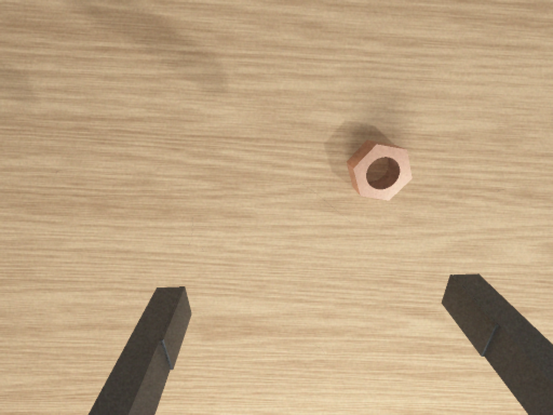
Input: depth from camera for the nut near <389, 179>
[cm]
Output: 20.4 centimeters
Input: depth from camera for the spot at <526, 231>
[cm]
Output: 23.7 centimeters
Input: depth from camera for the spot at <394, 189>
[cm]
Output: 19.7 centimeters
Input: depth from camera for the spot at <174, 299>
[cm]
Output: 10.2 centimeters
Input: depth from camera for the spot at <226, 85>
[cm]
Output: 18.7 centimeters
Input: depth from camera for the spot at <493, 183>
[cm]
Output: 21.8 centimeters
